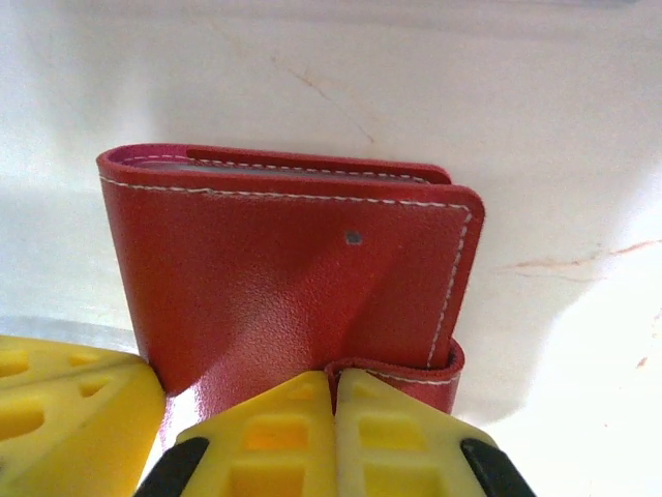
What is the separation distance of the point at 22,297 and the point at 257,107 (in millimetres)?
92

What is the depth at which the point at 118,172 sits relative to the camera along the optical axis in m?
0.074

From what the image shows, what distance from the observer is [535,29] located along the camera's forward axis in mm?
73

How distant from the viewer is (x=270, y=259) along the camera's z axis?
0.081 meters

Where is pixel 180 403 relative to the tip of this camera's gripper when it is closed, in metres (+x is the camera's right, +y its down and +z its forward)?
(-0.038, 0.004, 0.005)

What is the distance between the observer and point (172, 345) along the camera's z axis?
91 millimetres

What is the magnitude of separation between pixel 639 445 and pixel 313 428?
0.106 m

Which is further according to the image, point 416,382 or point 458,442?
point 416,382

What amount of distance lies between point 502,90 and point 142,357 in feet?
0.327

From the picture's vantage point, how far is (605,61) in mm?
74

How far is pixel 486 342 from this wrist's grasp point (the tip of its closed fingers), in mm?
42

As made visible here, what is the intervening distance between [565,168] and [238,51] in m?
0.070

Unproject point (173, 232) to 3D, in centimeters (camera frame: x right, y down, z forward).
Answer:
(-3.0, -0.3, 7.8)

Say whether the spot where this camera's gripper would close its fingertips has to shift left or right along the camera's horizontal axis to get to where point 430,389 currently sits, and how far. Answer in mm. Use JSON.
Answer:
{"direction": "right", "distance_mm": 21}

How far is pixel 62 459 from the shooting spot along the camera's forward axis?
0.067 metres

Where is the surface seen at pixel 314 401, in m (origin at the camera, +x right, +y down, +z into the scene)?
(-0.003, 0.029, 0.076)

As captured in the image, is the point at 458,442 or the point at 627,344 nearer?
the point at 458,442

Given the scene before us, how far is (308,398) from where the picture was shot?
0.078 metres

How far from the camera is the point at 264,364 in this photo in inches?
3.65

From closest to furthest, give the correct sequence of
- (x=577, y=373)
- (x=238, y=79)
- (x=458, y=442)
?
1. (x=458, y=442)
2. (x=238, y=79)
3. (x=577, y=373)

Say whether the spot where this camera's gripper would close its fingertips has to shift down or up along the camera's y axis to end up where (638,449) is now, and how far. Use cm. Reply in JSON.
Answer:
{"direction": "down", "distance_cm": 2.4}

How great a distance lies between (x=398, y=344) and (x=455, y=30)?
0.063 m

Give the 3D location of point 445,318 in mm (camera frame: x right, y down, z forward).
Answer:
(25, 15, 86)

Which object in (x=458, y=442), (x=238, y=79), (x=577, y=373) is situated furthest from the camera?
(x=577, y=373)

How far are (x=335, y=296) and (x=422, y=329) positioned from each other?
20 millimetres

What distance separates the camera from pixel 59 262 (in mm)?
109
